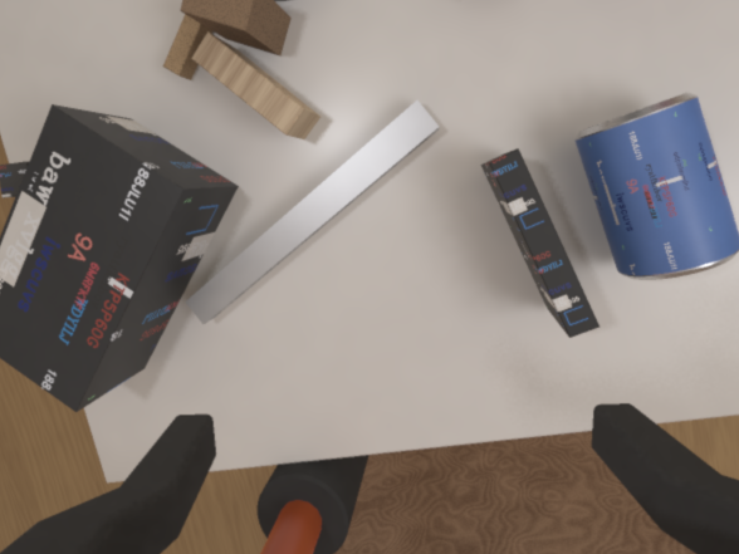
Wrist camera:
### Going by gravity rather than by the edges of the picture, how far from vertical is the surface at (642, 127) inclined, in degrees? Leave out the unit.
77

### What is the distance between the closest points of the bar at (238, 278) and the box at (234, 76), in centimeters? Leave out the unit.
4.1

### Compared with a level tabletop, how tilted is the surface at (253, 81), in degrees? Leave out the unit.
1

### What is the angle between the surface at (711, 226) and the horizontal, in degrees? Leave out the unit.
20

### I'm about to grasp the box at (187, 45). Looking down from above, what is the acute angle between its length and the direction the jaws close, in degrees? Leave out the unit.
58

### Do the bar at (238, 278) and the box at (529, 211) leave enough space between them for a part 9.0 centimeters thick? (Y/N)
N

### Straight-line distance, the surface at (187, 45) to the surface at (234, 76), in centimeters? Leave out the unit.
7.0

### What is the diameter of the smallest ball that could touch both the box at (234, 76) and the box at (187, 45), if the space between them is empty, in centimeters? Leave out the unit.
2.2

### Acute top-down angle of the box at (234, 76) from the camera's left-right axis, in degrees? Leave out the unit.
39

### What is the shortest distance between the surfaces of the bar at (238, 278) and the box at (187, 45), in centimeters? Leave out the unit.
14.9

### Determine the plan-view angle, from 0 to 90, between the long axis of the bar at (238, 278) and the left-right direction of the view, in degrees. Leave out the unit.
39

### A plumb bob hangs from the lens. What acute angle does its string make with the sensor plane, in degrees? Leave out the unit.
76

